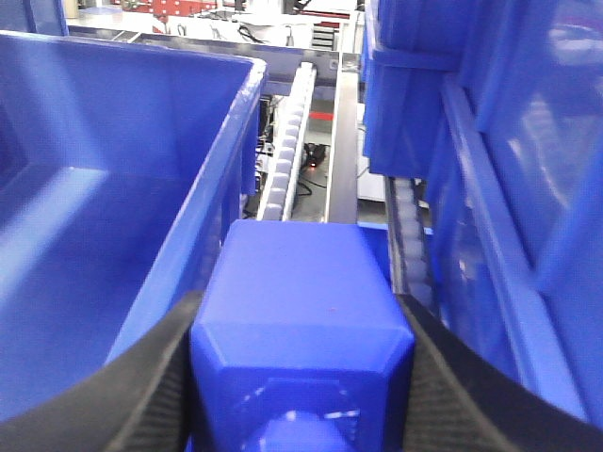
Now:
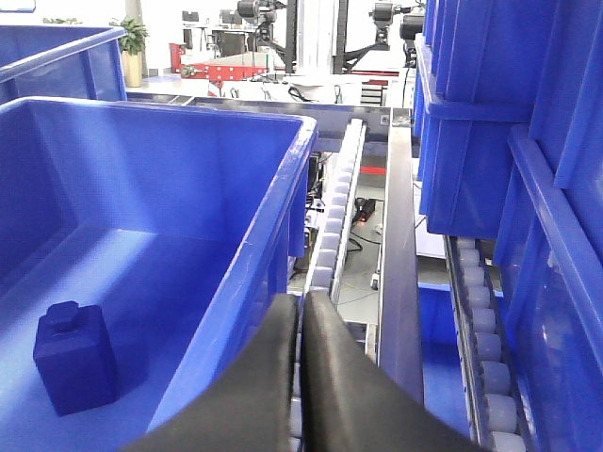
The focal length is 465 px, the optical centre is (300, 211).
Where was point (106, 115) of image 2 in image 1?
[54, 51]
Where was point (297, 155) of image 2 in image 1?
[248, 97]
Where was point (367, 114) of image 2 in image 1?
[317, 58]
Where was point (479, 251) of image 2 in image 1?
[413, 191]
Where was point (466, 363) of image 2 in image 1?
[397, 284]
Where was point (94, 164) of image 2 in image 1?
[42, 101]
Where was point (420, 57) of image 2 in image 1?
[368, 3]
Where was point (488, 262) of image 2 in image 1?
[421, 203]
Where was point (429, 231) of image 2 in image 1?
[370, 172]
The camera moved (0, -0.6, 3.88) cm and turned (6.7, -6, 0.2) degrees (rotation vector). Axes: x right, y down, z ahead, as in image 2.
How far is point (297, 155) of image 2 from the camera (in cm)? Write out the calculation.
In image 1: (248, 97)
Lens distortion: small
With the camera's turn undone = (248, 97) rotated by (-6.7, 6, -0.2) degrees = (297, 154)
Shift in y = 154 - 155 = -1 px, too small to triangulate
Estimated depth: about 42.0 cm
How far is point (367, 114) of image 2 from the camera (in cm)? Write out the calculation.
In image 1: (317, 58)
Lens distortion: small
With the camera's turn undone = (317, 58) rotated by (-6.7, 6, -0.2) degrees = (364, 115)
Shift in x = 364 - 367 = -3 px, too small to triangulate
Estimated depth: about 98.3 cm
